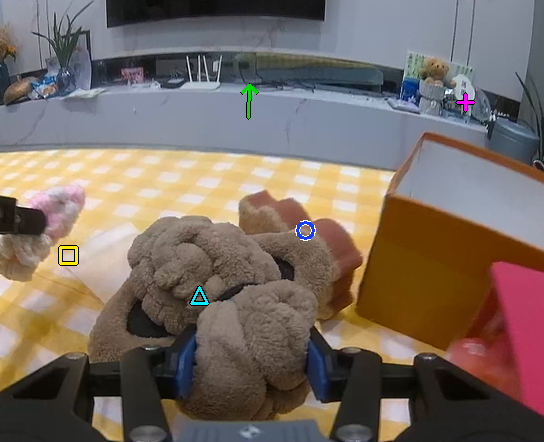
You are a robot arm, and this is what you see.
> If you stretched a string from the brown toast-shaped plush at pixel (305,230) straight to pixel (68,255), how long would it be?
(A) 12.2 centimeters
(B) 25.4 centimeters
(B) 25.4 centimeters
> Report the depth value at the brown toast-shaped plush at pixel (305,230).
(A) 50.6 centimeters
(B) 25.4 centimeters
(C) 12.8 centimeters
(B) 25.4 centimeters
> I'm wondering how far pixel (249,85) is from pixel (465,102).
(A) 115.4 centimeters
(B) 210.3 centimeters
(A) 115.4 centimeters
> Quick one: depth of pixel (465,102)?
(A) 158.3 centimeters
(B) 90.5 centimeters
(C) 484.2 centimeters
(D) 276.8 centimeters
(A) 158.3 centimeters
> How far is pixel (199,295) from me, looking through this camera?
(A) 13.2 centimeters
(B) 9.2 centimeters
(A) 13.2 centimeters
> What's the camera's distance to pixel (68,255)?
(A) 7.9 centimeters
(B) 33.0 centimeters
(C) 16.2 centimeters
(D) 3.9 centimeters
(B) 33.0 centimeters
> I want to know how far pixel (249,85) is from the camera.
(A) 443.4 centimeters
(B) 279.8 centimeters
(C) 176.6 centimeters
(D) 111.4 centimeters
(C) 176.6 centimeters
